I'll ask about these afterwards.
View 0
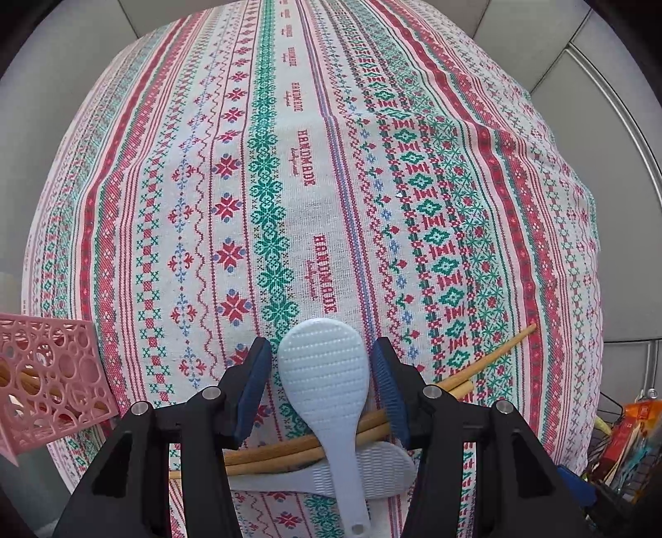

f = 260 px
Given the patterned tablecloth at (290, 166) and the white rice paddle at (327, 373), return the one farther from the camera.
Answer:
The patterned tablecloth
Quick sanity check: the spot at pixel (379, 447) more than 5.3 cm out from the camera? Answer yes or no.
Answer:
Yes
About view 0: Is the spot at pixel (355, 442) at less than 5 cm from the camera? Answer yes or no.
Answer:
No
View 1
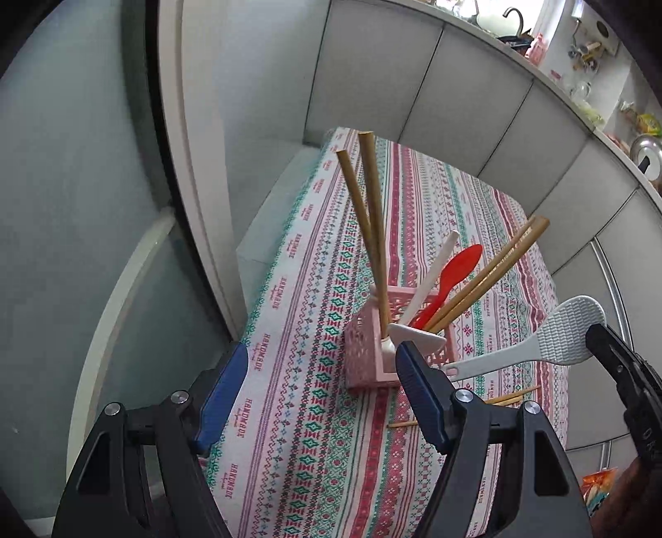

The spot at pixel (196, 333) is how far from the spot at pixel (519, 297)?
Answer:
Around 54.8 cm
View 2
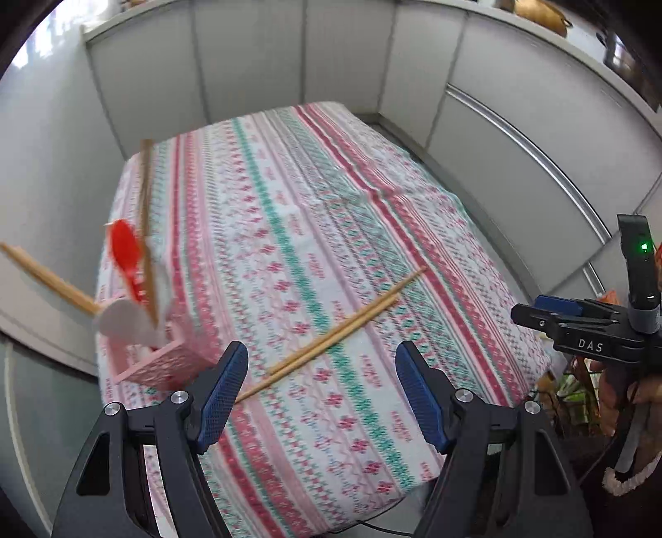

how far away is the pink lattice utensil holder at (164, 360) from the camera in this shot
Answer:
Around 16.9 cm
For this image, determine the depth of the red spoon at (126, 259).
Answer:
Around 15.5 cm
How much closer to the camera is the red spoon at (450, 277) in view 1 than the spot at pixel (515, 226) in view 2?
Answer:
46.2 cm
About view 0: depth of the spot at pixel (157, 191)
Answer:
Around 13.8 cm
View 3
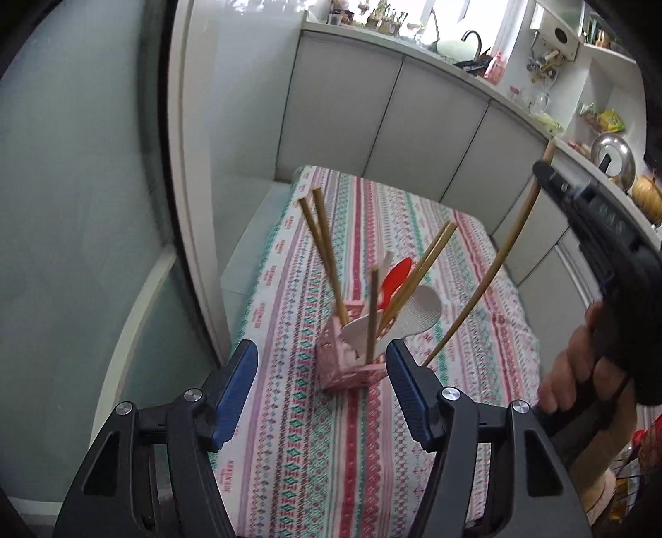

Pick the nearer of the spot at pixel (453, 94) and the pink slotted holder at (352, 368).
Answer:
The pink slotted holder at (352, 368)
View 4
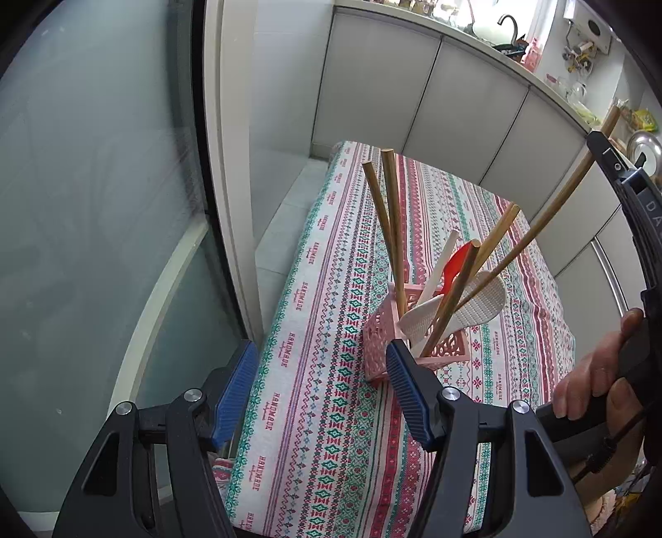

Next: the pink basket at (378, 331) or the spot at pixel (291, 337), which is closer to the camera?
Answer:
The pink basket at (378, 331)
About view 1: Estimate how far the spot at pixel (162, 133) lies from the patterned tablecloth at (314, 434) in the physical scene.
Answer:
Around 28.5 cm
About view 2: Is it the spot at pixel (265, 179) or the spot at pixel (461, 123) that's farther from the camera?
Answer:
The spot at pixel (461, 123)
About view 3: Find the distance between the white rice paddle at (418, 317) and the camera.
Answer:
Around 25.2 cm
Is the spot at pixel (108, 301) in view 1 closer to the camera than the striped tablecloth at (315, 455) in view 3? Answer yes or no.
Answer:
Yes
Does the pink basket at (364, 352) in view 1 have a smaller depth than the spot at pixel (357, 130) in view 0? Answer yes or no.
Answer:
No
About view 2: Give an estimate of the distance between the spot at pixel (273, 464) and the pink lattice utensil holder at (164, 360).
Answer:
Around 14.6 cm
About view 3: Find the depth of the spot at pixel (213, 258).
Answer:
Around 34.0 cm
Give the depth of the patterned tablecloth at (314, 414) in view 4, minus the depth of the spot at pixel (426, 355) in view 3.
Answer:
-12.3 cm
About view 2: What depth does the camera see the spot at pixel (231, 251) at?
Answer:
Around 32.4 cm
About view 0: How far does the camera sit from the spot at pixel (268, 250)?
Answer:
Around 13.3 cm
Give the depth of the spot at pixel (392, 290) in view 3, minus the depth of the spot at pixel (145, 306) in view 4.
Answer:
10.0 cm
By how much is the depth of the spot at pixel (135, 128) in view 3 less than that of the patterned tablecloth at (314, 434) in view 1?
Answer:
10.0 cm
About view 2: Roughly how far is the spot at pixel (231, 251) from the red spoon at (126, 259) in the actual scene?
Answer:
Around 17.3 cm
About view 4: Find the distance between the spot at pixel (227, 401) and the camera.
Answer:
Around 7.5 cm
